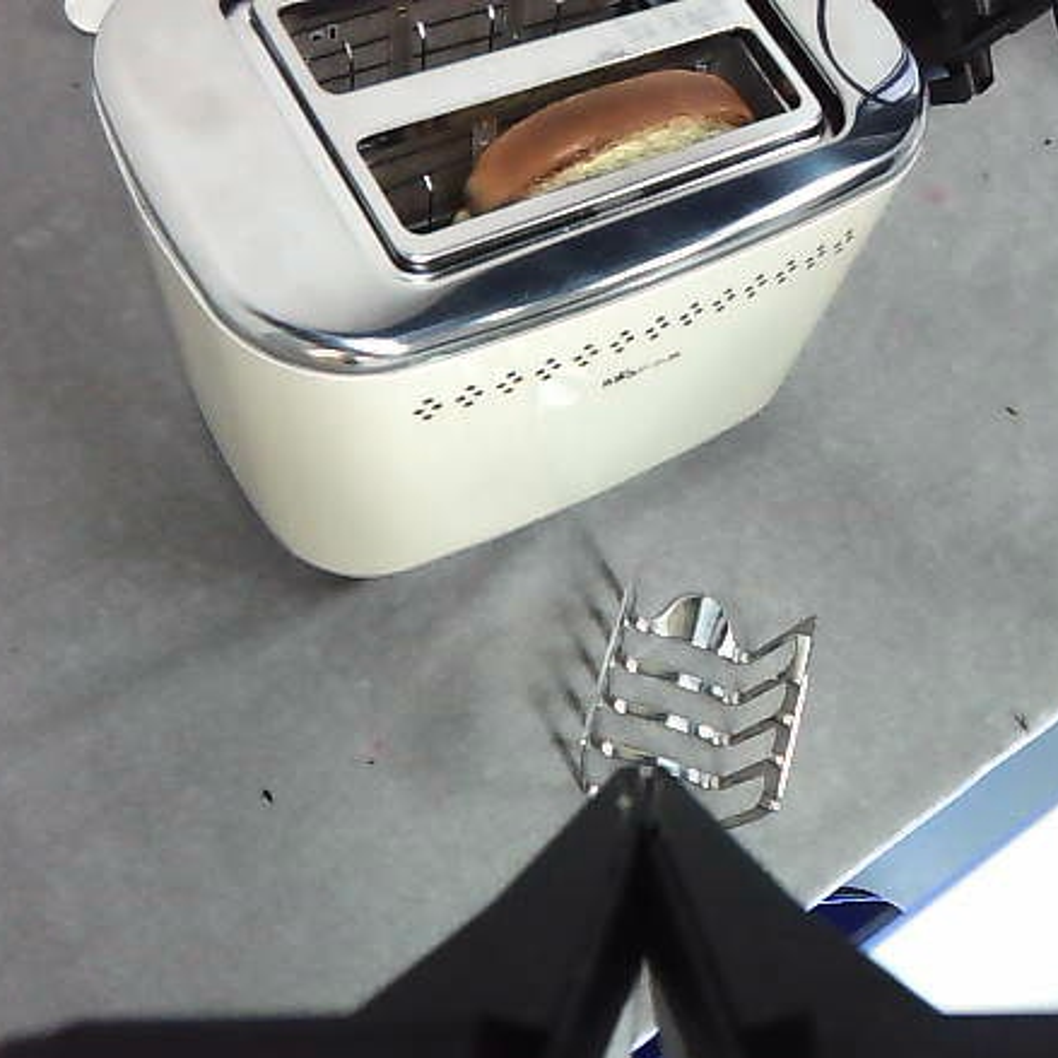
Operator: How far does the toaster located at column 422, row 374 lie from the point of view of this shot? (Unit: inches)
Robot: The z-distance from the camera to the toaster located at column 422, row 374 is 12.0in.
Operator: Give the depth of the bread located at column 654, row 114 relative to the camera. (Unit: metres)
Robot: The distance between the lens and the bread located at column 654, row 114 is 0.336m.
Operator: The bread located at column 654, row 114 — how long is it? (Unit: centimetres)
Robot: The actual length of the bread located at column 654, row 114 is close to 8.9cm.
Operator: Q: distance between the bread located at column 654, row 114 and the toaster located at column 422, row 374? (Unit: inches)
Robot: A straight line from the bread located at column 654, row 114 to the toaster located at column 422, row 374 would be 4.4in long.
